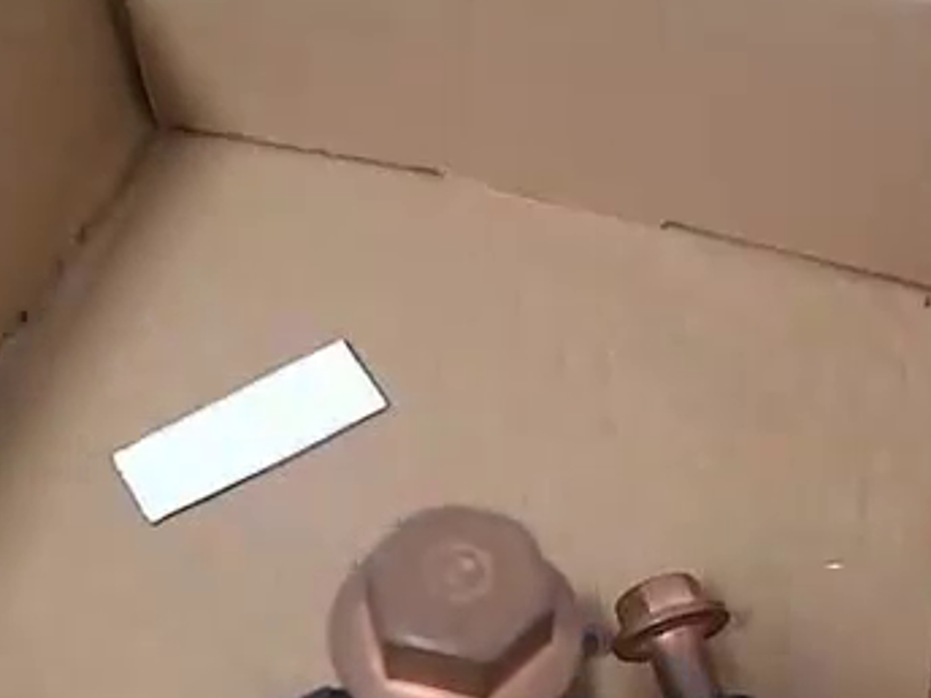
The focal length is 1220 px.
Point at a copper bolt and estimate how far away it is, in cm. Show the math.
Location: (669, 615)
Opposite edges: (615, 639), (707, 639)
Apparent size = 707 - 615 = 92 px
Physical size ~ 1.5 cm
Distance = focal length * physical size / apparent size = 1220 * 1.5 / 92 = 19.9 cm
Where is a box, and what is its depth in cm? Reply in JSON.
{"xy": [723, 255], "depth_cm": 26.5}
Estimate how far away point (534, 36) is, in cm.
23.4
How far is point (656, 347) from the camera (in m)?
0.253
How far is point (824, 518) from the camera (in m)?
0.236
